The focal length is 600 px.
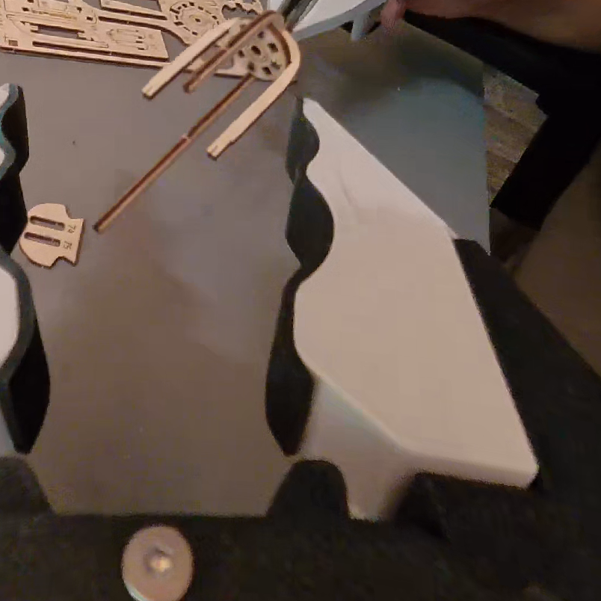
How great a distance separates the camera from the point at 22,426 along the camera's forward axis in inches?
2.88

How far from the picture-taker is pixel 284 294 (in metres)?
0.24

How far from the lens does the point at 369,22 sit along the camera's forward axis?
228 millimetres

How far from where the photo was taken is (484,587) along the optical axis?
60 mm

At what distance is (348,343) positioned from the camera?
8.1 centimetres

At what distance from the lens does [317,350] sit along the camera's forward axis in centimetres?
7.9
